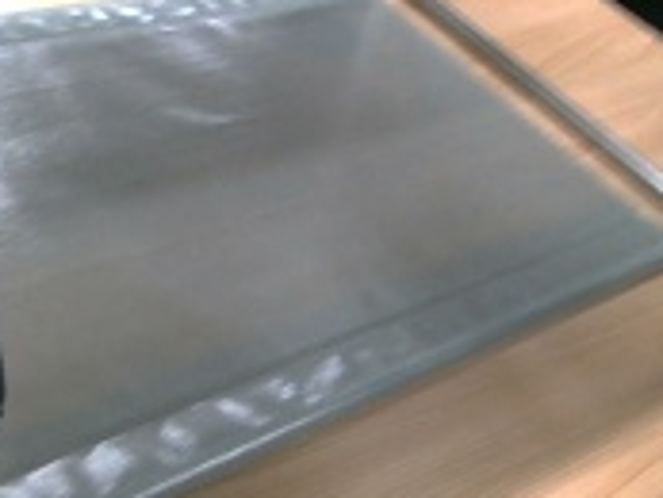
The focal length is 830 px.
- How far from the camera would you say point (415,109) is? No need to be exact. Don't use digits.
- forty-four centimetres
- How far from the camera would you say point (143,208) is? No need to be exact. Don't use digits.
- thirty-four centimetres
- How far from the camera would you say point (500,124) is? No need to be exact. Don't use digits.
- forty-five centimetres
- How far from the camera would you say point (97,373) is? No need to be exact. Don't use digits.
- twenty-eight centimetres
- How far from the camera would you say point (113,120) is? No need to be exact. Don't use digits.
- thirty-eight centimetres
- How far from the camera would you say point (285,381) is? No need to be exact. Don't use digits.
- twenty-nine centimetres
